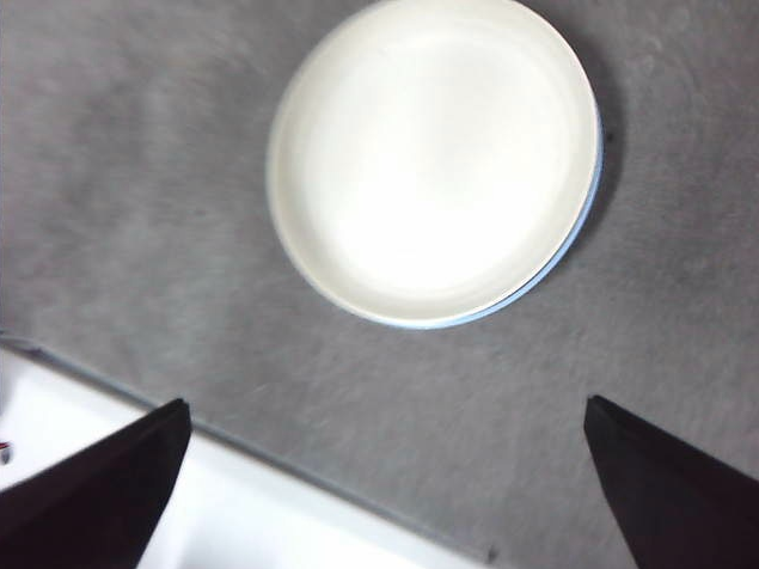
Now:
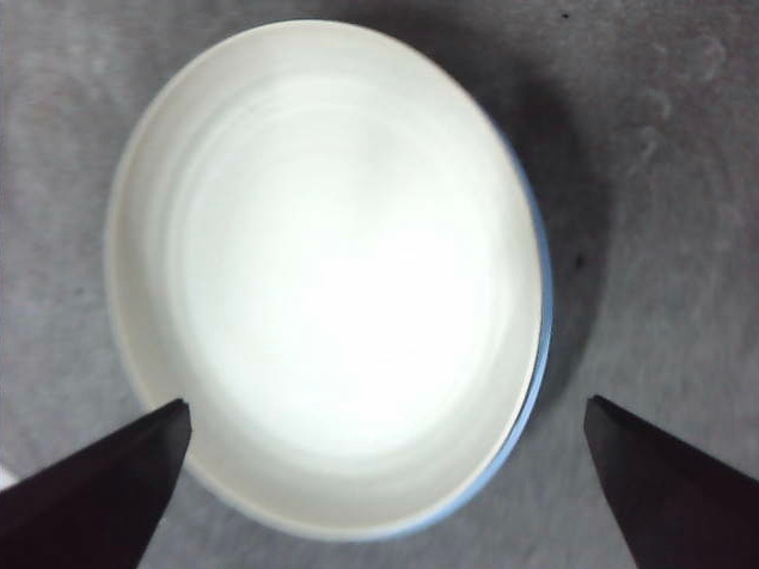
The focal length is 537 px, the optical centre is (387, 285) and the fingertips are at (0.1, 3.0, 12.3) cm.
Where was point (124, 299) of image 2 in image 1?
[280, 181]
